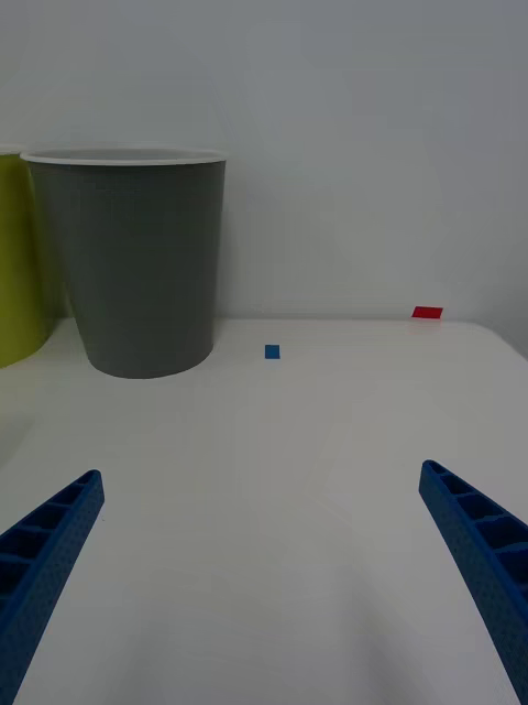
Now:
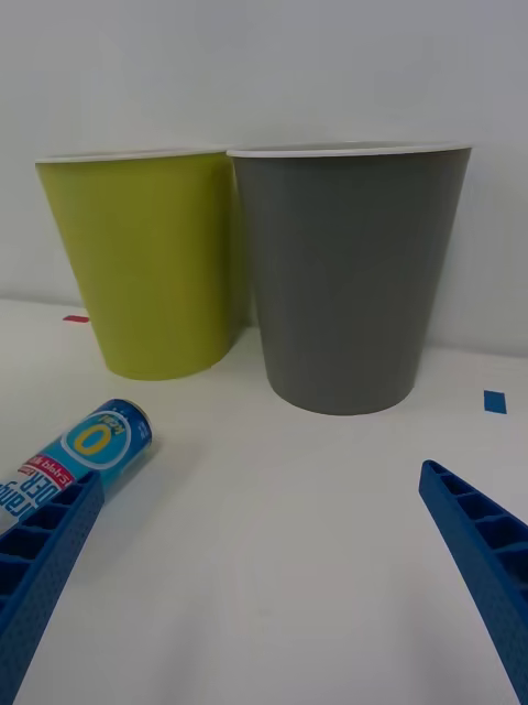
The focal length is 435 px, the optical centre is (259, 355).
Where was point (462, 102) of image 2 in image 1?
[221, 122]
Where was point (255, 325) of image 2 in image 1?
[70, 315]
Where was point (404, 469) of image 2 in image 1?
[205, 409]
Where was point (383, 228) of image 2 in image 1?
[163, 222]
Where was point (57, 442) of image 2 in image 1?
out of view
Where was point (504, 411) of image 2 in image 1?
[278, 357]
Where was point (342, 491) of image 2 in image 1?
[158, 432]
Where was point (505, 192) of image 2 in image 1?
[262, 192]
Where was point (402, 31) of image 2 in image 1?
[167, 61]
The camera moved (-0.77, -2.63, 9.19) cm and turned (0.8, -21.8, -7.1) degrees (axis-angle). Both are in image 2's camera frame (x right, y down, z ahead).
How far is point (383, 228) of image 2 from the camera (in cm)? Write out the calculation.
In image 1: (163, 222)
Lens distortion: small
With the camera's turn undone = (163, 222) rotated by (-0.8, 21.8, 7.1) degrees = (347, 229)
Parallax in x = 347 - 383 = -36 px
Pixels from centre = 347 - 259 = 88 px
Depth = (focal length × move right - pixels from centre × move ahead) / parallax = (435 × (-0.77) - 88 × 9.19) / (-36) = (-334.95 - 808.72) / (-36) = -1143.67 / (-36) = 31.8 cm
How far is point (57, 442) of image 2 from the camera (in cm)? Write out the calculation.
In image 1: out of view, so can't triangulate
Depth ≈ 30.8 cm
